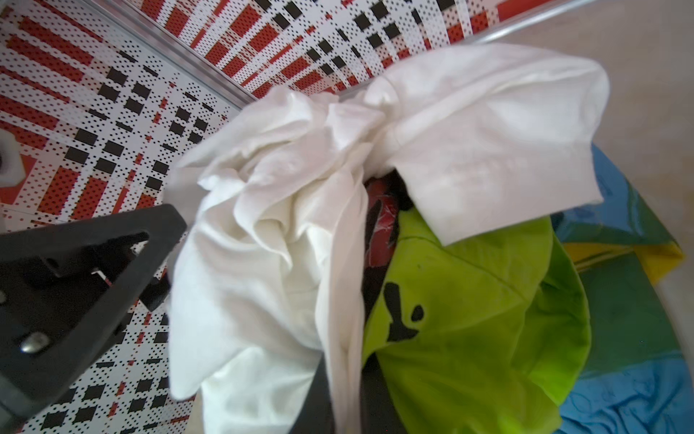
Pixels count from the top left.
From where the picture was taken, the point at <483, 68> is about 113 millimetres away.
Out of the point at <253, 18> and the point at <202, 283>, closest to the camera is the point at <202, 283>.
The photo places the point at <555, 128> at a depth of 98 millimetres.
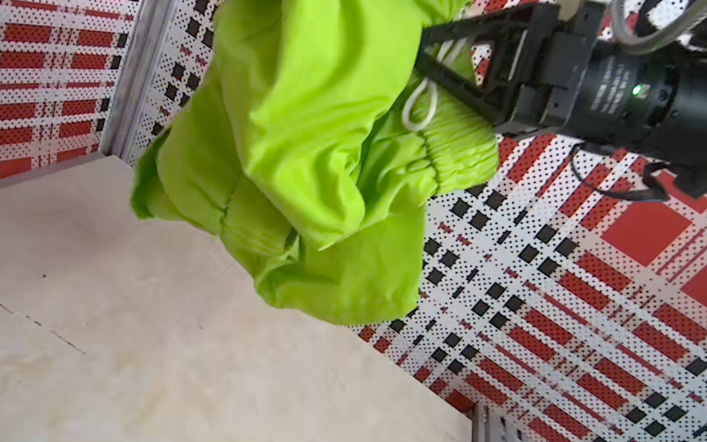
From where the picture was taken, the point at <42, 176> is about 626 millimetres away.
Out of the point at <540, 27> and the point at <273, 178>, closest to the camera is the point at <273, 178>.
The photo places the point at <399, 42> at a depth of 284 millimetres.
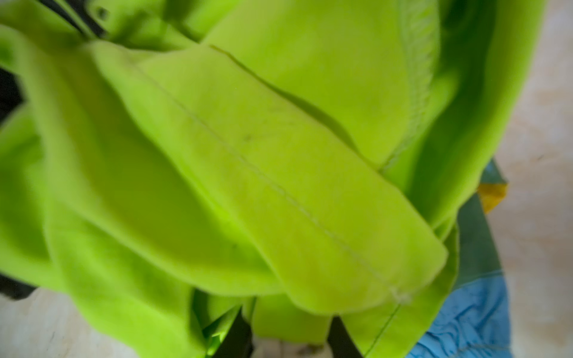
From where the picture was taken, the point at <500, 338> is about 129 millimetres away.
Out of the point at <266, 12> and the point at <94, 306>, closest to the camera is the point at <266, 12>.
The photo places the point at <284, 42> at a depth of 74 millimetres.
